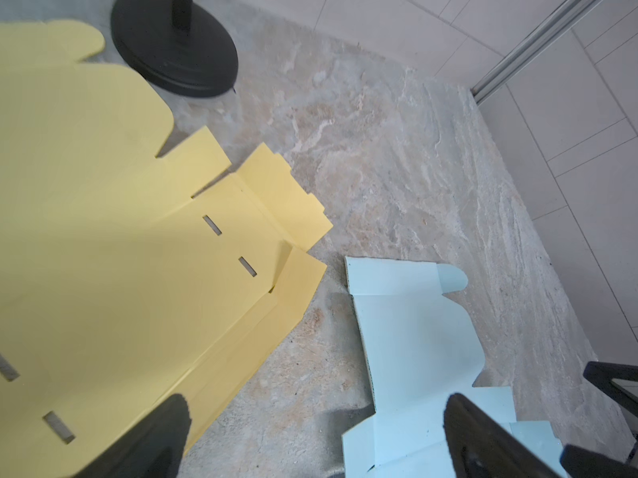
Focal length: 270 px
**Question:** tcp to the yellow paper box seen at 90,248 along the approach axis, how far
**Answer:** 11.1 cm along the approach axis.

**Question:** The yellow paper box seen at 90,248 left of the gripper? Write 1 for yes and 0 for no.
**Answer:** 1

